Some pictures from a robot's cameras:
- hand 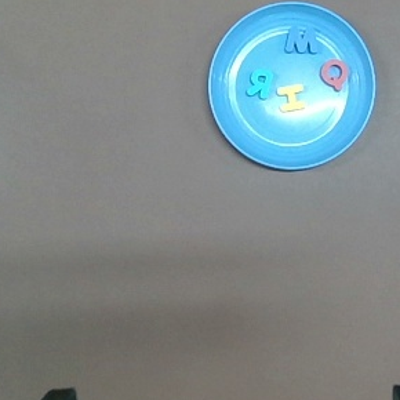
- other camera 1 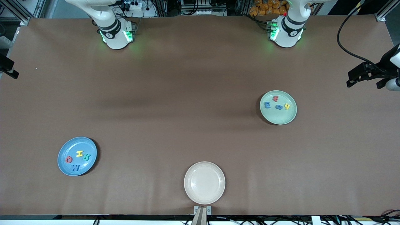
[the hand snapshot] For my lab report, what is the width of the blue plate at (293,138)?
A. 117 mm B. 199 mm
B
